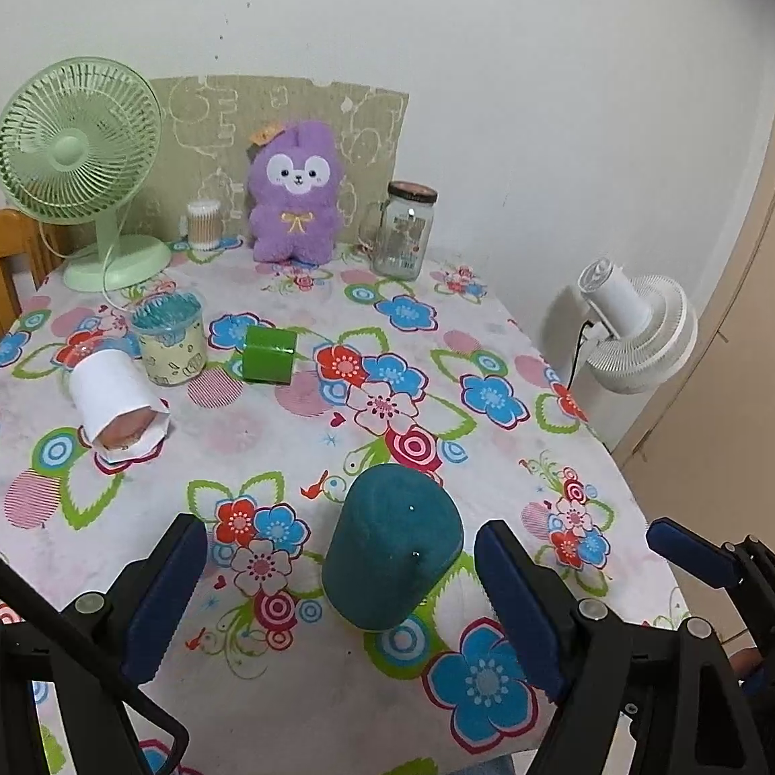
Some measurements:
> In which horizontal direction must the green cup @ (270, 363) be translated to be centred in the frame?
Right
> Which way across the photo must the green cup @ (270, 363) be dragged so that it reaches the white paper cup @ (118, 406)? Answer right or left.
Left
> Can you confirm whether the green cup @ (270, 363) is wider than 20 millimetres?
Yes
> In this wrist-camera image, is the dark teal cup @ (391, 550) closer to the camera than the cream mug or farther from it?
Closer
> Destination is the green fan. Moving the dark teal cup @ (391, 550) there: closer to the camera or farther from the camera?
Farther
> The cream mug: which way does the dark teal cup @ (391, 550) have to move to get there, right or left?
Left
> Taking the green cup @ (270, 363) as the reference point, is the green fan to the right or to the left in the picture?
Left
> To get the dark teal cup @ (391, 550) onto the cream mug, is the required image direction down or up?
Up
